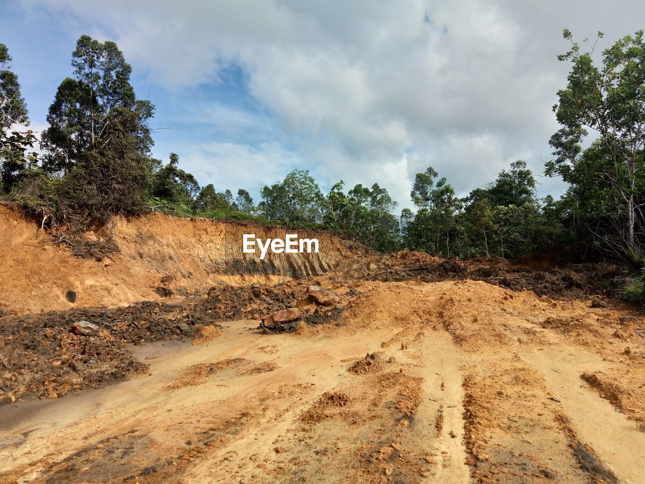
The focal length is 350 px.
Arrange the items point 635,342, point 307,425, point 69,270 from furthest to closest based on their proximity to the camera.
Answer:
point 69,270 > point 635,342 > point 307,425

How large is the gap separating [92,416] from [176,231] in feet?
45.7

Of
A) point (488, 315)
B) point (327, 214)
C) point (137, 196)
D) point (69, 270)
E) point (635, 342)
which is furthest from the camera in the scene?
point (327, 214)

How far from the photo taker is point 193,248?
18.6 m

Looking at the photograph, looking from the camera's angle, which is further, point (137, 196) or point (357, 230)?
point (357, 230)

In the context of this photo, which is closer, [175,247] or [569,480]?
[569,480]

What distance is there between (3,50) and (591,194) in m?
25.7

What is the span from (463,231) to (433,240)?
8.96 feet

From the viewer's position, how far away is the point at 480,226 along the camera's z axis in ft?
79.3

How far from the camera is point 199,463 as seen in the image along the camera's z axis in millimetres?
3947

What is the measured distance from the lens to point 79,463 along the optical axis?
161 inches

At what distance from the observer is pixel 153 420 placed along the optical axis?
5132 millimetres

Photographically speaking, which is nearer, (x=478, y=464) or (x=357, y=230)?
(x=478, y=464)

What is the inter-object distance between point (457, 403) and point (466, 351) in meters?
2.37

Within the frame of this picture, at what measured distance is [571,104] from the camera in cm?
1337

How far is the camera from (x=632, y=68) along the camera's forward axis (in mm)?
12590

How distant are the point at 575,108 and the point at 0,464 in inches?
705

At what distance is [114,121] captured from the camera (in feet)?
55.3

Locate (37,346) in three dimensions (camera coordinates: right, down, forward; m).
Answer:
(-6.16, 2.26, 7.58)

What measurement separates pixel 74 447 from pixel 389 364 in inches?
198

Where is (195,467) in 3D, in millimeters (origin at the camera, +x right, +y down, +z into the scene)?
(-1412, 2508, 3862)

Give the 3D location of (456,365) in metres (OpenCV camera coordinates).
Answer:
(2.53, 2.33, 6.51)

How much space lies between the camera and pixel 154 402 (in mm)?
5854
